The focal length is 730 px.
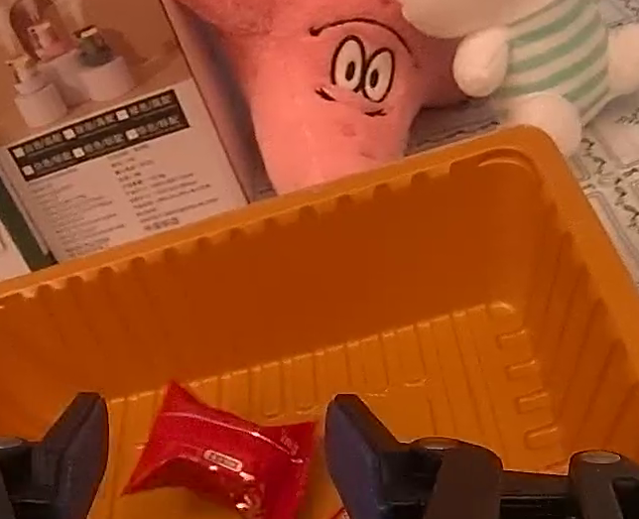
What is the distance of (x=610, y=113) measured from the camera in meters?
0.404

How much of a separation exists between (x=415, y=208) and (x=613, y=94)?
0.175 m

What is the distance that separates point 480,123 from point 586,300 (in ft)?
0.744

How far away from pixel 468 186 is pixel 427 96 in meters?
0.151

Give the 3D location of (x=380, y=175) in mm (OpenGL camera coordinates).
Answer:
(24, 33, -289)

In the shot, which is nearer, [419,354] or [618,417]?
[618,417]

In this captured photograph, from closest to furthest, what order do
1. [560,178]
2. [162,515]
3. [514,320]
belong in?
[560,178] → [162,515] → [514,320]

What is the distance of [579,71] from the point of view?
0.367 meters

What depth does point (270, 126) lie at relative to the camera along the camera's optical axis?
0.398m

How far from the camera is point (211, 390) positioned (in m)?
0.324

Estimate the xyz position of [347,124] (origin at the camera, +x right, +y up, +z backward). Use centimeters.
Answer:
(1.5, 6.8, -37.5)

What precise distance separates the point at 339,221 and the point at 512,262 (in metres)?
0.072

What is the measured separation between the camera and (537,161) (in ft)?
0.877

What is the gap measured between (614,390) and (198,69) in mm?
285

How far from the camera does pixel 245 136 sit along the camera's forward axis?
44.2 centimetres

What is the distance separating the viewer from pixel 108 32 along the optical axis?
37.2cm

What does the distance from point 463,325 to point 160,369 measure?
0.443 feet

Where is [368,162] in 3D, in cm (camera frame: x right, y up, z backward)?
(2.5, 4.7, -36.3)

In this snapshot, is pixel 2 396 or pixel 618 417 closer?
pixel 618 417

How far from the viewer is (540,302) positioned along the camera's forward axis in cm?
27.6

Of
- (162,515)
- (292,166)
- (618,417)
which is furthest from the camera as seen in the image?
(292,166)

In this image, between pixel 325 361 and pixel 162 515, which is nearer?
pixel 162 515

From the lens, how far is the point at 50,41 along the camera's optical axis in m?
0.372
